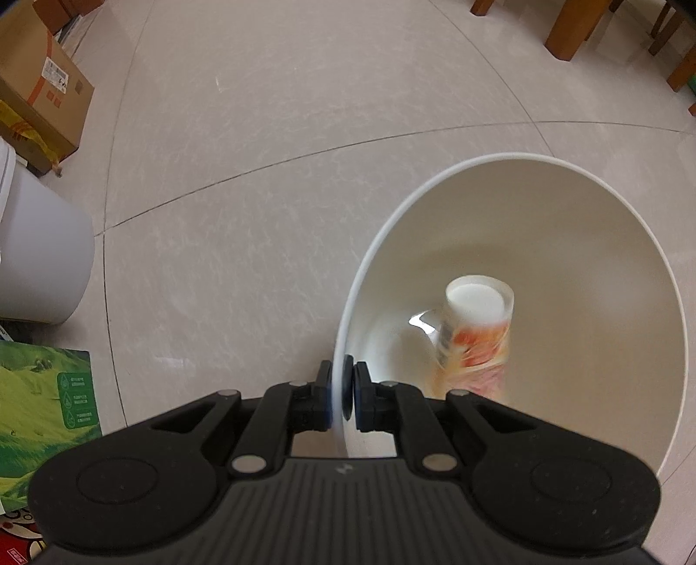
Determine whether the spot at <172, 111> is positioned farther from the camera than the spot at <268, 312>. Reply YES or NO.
YES
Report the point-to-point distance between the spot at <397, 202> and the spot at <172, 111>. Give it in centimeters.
44.5 centimeters
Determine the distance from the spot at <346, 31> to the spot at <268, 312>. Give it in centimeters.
57.2 centimeters
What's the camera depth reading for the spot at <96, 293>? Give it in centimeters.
39.3 centimeters
